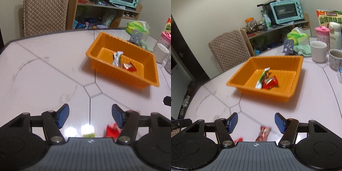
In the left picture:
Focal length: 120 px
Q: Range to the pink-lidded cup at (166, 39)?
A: around 527 mm
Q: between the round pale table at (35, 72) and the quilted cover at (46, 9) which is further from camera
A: the quilted cover
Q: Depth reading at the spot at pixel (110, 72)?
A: around 400 mm
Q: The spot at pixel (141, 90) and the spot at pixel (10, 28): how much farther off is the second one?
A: around 618 mm
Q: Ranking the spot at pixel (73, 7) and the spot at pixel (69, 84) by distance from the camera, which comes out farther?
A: the spot at pixel (73, 7)
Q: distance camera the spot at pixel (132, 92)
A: around 393 mm
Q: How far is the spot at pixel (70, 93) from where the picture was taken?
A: around 348 mm
